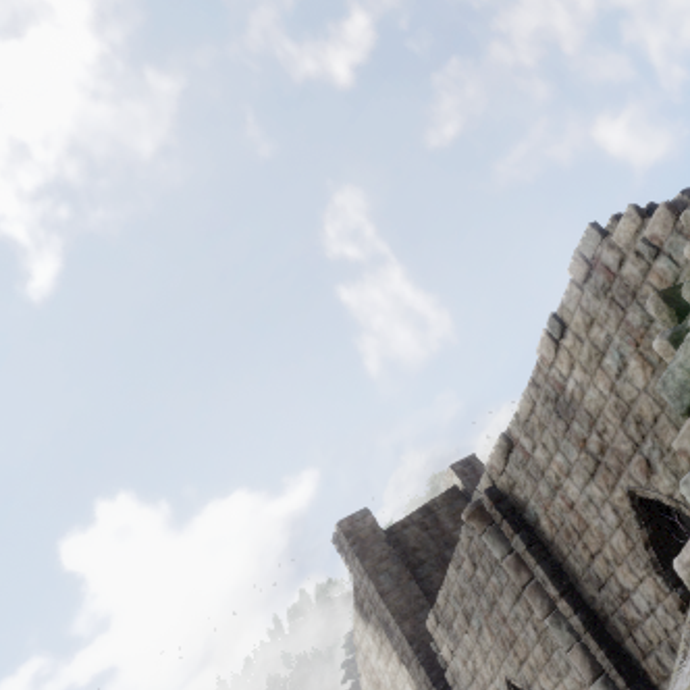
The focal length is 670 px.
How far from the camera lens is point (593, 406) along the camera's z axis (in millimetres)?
11413

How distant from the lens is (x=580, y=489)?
41.2 feet

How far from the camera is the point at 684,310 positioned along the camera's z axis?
6.30m

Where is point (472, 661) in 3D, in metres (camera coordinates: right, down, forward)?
(3.58, 8.12, 19.01)

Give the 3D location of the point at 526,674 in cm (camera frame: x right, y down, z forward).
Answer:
(439, 745, 1659)

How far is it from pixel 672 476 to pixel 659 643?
3530mm

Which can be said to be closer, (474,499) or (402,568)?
(474,499)

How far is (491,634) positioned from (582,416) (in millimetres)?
8097

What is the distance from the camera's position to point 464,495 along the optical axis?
2711 centimetres

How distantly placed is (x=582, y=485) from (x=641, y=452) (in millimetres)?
1950

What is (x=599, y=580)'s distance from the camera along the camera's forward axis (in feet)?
42.5

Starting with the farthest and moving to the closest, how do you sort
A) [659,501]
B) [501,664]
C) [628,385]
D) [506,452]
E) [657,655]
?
[501,664], [506,452], [657,655], [659,501], [628,385]

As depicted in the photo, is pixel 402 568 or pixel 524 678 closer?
pixel 524 678

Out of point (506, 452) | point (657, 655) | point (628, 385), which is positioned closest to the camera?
point (628, 385)

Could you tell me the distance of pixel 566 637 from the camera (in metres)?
13.7

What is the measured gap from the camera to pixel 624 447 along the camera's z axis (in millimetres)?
11059

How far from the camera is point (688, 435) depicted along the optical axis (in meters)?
9.64

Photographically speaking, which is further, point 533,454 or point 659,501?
point 533,454

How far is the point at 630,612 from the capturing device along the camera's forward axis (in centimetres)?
1243

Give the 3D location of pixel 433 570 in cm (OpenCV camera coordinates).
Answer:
(339, 771, 2512)

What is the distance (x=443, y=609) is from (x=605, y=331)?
11655mm

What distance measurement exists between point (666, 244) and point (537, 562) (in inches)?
305

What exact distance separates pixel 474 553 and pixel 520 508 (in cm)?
292
